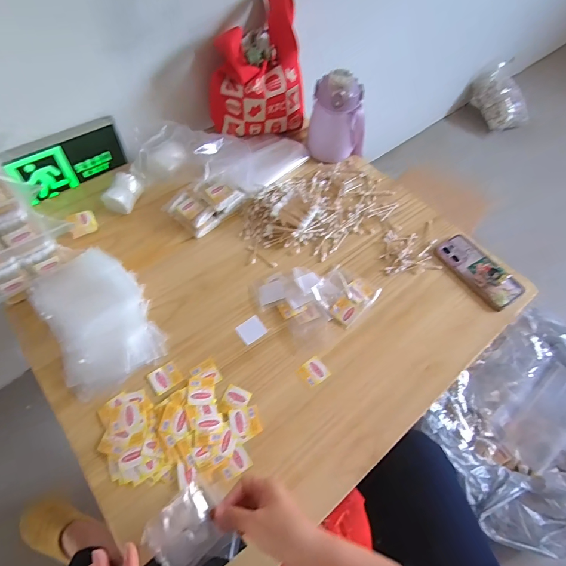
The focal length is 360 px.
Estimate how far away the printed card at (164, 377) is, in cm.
55.8
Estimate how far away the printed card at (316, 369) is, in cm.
56.7
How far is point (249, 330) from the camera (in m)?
0.599
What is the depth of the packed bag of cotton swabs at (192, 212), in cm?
71.0
